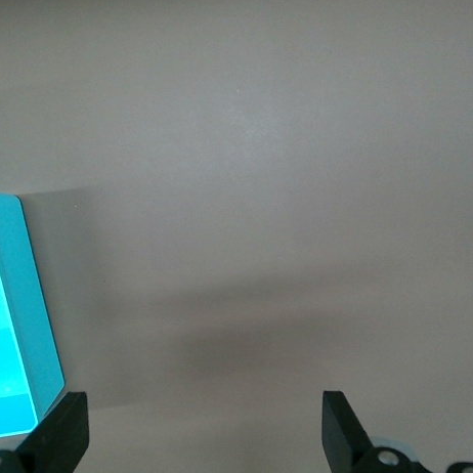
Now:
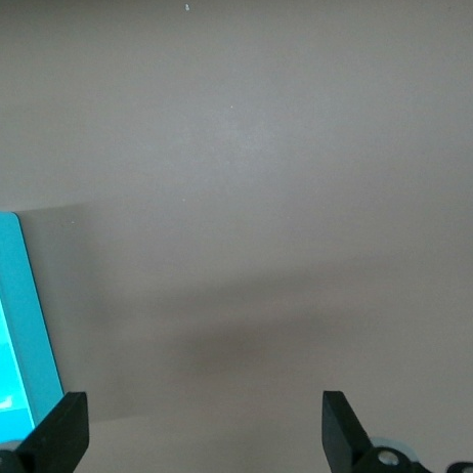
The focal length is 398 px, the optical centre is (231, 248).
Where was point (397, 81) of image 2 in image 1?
[407, 67]
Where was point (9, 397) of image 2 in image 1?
[10, 383]
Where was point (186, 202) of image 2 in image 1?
[191, 187]
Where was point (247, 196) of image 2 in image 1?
[252, 182]
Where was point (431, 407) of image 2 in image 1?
[435, 399]
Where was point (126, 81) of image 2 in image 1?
[131, 63]
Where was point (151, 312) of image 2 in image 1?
[153, 299]
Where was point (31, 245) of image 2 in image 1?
[33, 229]
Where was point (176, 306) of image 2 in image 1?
[179, 293]
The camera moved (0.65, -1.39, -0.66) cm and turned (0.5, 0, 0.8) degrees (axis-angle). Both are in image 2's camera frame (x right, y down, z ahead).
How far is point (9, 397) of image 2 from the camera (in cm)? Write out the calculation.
Same point in image 1: (10, 383)
Lens distortion: small
Without the rotation = (10, 383) rotated by (-0.5, 0, -0.8) degrees = (11, 390)
Parallax in y = 390 - 397 = -7 px, too small to triangulate
Depth ≈ 61.6 cm
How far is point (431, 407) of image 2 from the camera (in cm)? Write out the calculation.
Same point in image 1: (435, 399)
Lens distortion: small
Without the rotation = (435, 399) rotated by (-0.5, 0, -0.8) degrees = (438, 400)
Parallax in x = 438 - 431 = 7 px, too small to triangulate
Depth ≈ 60.2 cm
